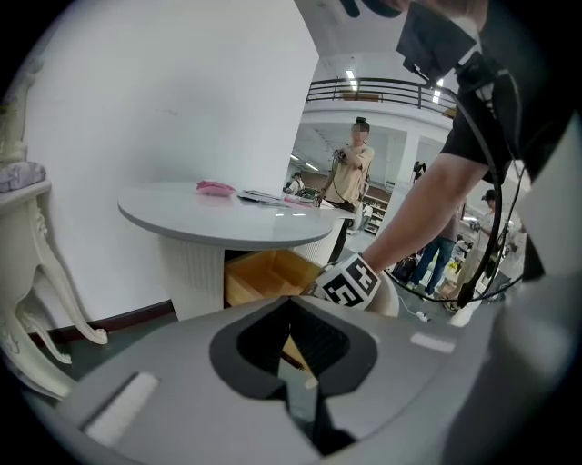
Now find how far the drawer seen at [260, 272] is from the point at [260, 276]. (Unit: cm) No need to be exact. 1 cm
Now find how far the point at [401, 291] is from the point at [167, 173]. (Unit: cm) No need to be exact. 262 cm
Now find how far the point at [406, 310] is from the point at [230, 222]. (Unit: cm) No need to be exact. 200 cm
